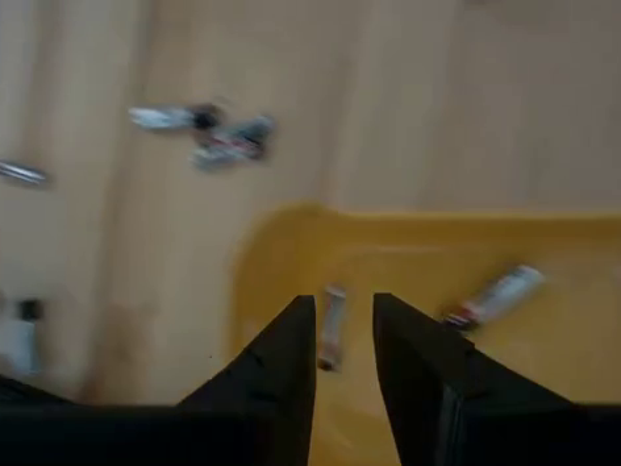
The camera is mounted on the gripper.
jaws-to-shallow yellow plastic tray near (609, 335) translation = right by 13.0cm, down by 4.9cm, forward by 6.8cm
